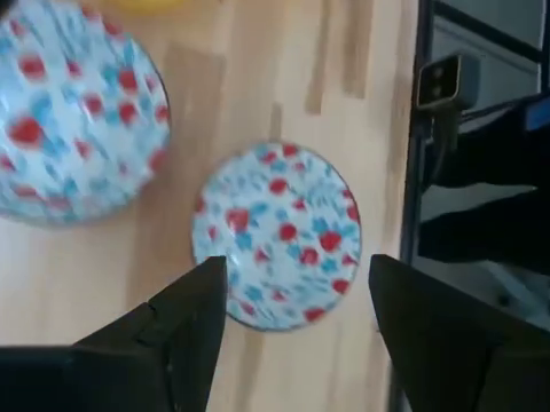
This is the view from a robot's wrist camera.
The floral mini bowl at (42, 118), left or right of the fingertips, and how much? No need to be exact. Left: 15 cm.
Please estimate how far the floral mini bowl at (42, 118) lies ahead of the gripper tips along its pointing axis. No need to be exact. Around 14 cm.
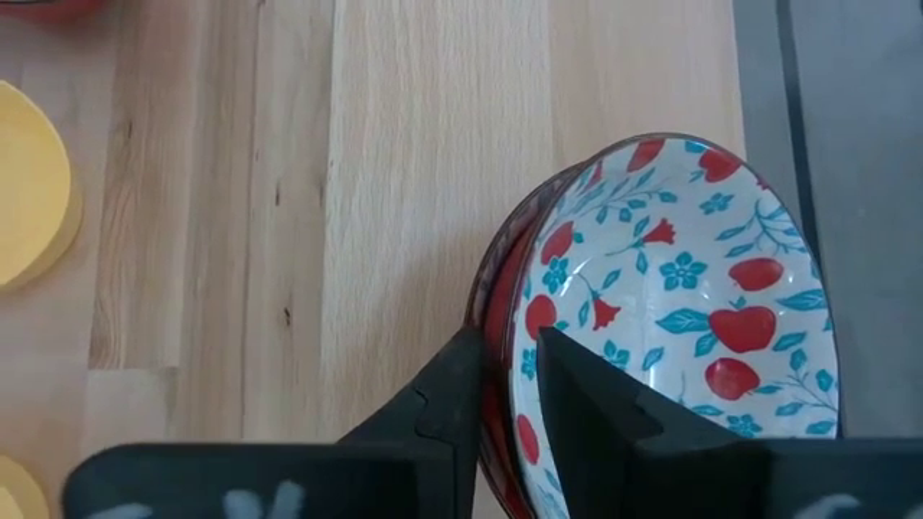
The yellow bowl at (39, 195), left or right of the fingertips, and how much? No need to be exact. Left: 24 cm.
Please estimate how far the floral mini bowl at (671, 276) lies ahead of the gripper tips along its pointing axis. No need to be exact. Around 6 cm.
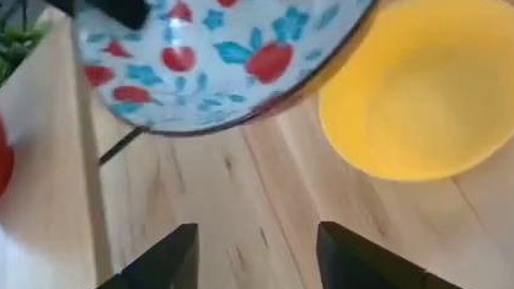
The yellow bowl at (428, 96), left or right of the fingertips, and how much? No need to be exact. Right: 13 cm.
Please estimate how far the yellow bowl at (428, 96) lies ahead of the gripper tips along its pointing axis. No need to be exact. Around 17 cm.
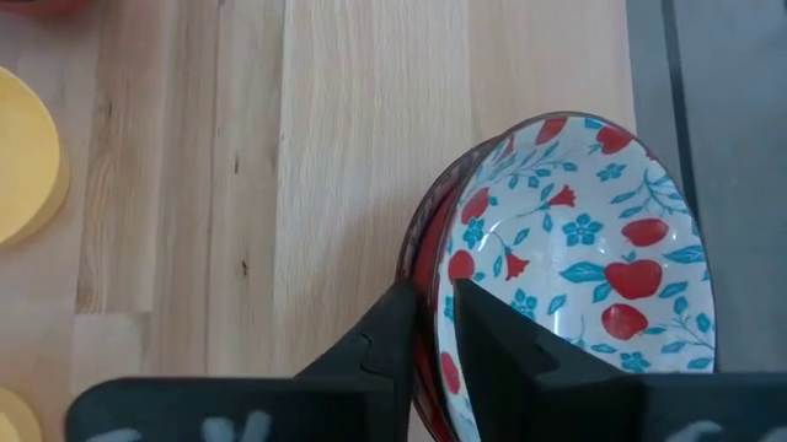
The floral mini bowl at (572, 237), left or right of the fingertips, and how much? No need to be exact. Right: 7 cm.
Please estimate how far the floral mini bowl at (572, 237) lies ahead of the gripper tips along its pointing axis. No need to be exact. Around 6 cm.
